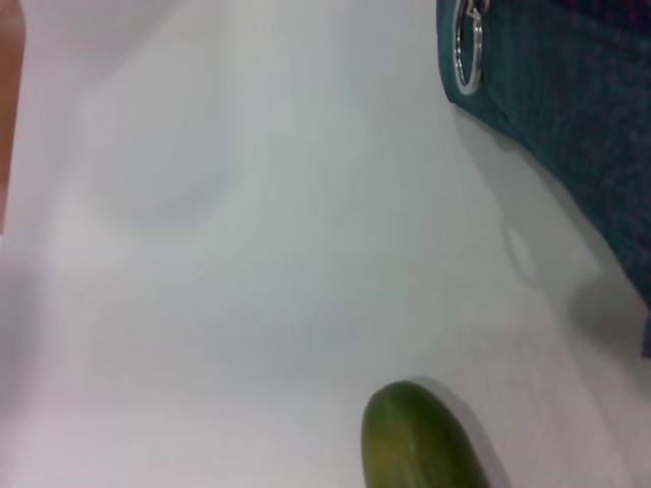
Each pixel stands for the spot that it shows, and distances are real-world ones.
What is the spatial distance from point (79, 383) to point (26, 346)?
31 mm

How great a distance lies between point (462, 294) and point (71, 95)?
0.676 feet

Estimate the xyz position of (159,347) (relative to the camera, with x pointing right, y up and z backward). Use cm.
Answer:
(-7.5, -4.3, -26.6)

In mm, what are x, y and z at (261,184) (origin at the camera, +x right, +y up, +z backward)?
(-32, 28, -277)

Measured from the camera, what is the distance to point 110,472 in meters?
0.256

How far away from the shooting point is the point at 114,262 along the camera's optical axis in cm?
27.7

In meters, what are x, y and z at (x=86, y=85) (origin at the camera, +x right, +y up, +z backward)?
(-0.117, 0.077, -0.297)

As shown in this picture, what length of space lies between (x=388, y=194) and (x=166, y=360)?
0.119 metres

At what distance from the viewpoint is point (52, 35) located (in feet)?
0.993

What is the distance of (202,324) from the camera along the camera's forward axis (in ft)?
0.876

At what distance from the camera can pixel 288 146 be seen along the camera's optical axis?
0.914ft

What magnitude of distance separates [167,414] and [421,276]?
12.1cm

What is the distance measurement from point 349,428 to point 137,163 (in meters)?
0.153

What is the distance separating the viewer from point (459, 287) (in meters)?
0.257

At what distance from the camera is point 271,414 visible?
255 mm

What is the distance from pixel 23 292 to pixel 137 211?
62 mm

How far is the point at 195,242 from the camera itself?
27.5 centimetres

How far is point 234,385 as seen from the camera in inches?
10.22
